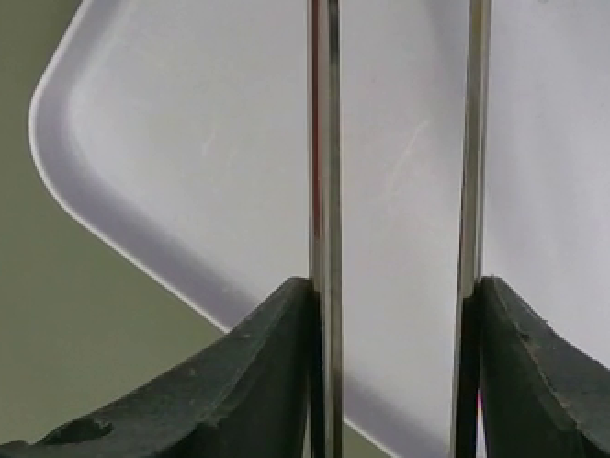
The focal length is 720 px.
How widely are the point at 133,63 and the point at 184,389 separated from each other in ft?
0.582

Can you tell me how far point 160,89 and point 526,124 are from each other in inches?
4.78

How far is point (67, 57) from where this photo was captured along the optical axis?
0.246 meters

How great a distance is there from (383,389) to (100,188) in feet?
0.411

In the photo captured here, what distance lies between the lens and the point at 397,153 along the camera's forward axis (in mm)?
232

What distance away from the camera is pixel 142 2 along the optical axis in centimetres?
23.8

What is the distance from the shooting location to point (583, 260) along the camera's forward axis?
0.227 meters

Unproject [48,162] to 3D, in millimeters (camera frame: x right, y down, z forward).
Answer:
(-87, -23, 262)

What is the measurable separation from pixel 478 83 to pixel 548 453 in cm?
15.9

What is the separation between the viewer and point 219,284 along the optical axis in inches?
10.65

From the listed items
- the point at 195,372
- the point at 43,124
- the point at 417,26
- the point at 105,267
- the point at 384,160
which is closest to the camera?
the point at 195,372

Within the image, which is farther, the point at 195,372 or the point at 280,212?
the point at 280,212

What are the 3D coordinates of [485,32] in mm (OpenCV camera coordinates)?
(54, -59, 208)

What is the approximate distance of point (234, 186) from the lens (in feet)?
0.835

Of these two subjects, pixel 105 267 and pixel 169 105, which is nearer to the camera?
pixel 169 105

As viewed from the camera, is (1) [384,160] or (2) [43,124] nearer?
(1) [384,160]

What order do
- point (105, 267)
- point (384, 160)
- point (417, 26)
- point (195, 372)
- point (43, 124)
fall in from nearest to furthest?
point (195, 372)
point (417, 26)
point (384, 160)
point (43, 124)
point (105, 267)

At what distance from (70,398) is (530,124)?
0.724 feet

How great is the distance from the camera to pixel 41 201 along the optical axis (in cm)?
28.3

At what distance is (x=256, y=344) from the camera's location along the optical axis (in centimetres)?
10.6

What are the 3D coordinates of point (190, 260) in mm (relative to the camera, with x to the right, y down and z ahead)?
(-41, 11, 270)

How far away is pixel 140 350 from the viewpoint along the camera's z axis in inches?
11.72

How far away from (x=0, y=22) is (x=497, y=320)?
0.213 meters
